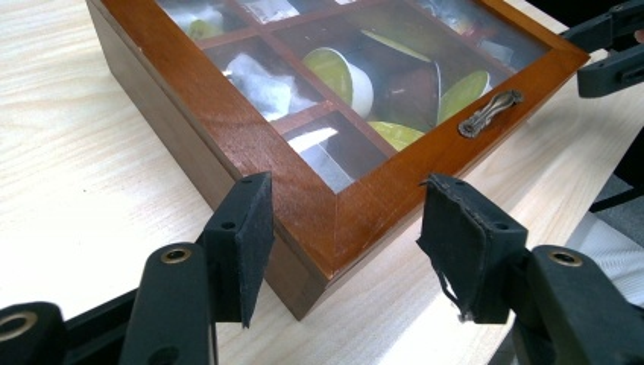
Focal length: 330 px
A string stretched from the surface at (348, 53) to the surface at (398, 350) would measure 16 cm.
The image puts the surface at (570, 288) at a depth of 5 cm.
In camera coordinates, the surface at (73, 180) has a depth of 16 cm.
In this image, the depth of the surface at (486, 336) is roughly 17 cm.
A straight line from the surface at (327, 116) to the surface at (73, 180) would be 13 cm long.
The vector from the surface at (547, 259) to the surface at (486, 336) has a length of 13 cm.
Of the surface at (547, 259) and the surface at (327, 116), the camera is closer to the surface at (547, 259).
